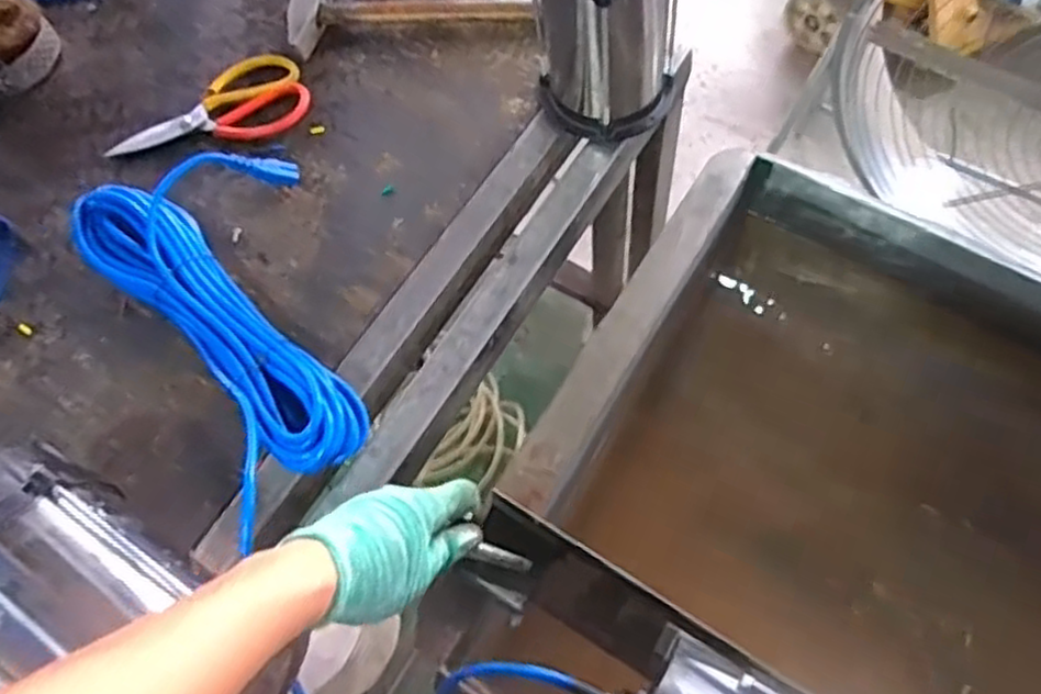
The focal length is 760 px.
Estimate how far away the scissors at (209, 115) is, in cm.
81.3
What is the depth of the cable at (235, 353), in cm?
67.0
